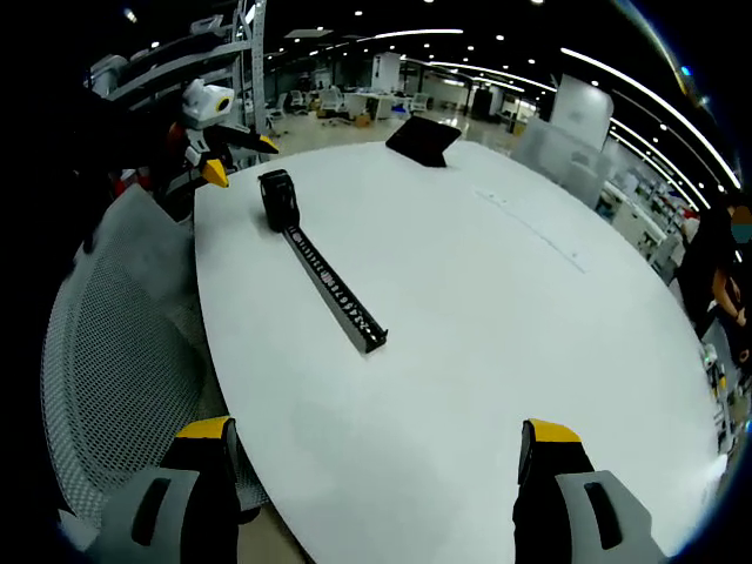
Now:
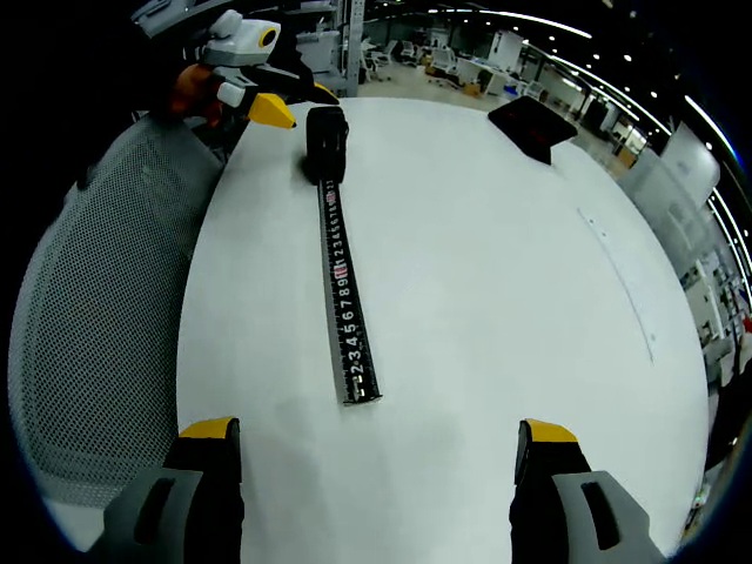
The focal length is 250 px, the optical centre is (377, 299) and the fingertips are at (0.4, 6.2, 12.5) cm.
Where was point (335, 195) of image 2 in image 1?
[300, 234]
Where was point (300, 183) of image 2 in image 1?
[267, 233]
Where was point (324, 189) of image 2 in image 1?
[289, 233]
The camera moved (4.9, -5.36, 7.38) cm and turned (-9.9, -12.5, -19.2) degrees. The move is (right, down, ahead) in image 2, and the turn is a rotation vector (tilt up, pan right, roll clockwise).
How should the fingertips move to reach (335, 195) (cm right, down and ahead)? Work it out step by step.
Same point in image 1: (300, 234)
Lens distortion: small
Without the rotation = (300, 234) rotated by (9.9, 12.5, 19.2) degrees = (386, 175)
Disparity in x = 386 - 335 = 51 px
Pixels from centre = 386 - 377 = 9 px
Depth = (focal length × move right - pixels from centre × move ahead) / disparity = (250 × 4.9 - 9 × 7.38) / 51 = (1225 - 66.42) / 51 = 1158.58 / 51 = 22.7 cm
Right of the camera ≈ -4.1 cm
Down from the camera ≈ -10.2 cm
Offset = (right, down, depth) - fingertips = (-4.1, -10.2, 22.7) - (0.4, 6.2, 12.5) = (-4.5, -16.4, 10.2) cm
Between the fingers? no
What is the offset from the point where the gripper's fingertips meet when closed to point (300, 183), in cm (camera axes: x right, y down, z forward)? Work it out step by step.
Same point in image 1: (267, 233)
Lens distortion: noticeable, but triangulation still works here
Without the rotation = (267, 233) rotated by (9.9, 12.5, 19.2) degrees = (356, 166)
Disparity in x = 356 - 300 = 56 px
Pixels from centre = 356 - 377 = -21 px
Depth = (focal length × move right - pixels from centre × move ahead) / disparity = (250 × 4.9 - (-21) × 7.38) / 56 = (1225 - (-154.98)) / 56 = 1379.98 / 56 = 24.6 cm
Right of the camera ≈ -8.6 cm
Down from the camera ≈ -12.8 cm
Offset = (right, down, depth) - fingertips = (-8.6, -12.8, 24.6) - (0.4, 6.2, 12.5) = (-9.0, -19.0, 12.1) cm
Between the fingers? no
